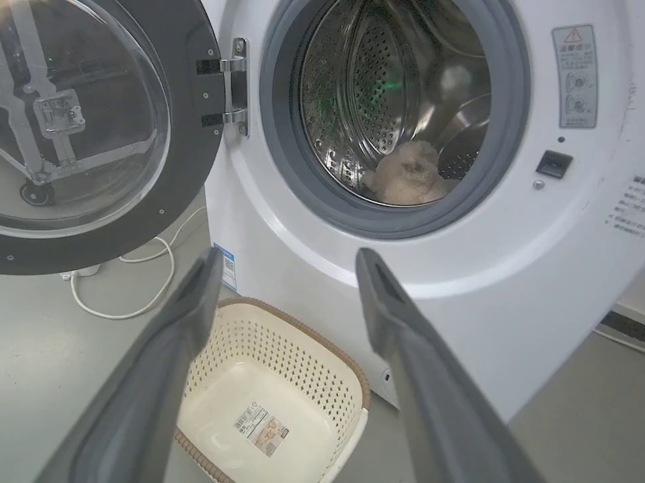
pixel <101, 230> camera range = 436 mm
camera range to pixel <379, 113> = 780 mm
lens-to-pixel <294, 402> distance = 587 mm
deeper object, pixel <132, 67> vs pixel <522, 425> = Pixel <522, 425>
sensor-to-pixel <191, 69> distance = 419 mm
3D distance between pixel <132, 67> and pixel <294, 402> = 572 mm
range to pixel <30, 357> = 581 mm
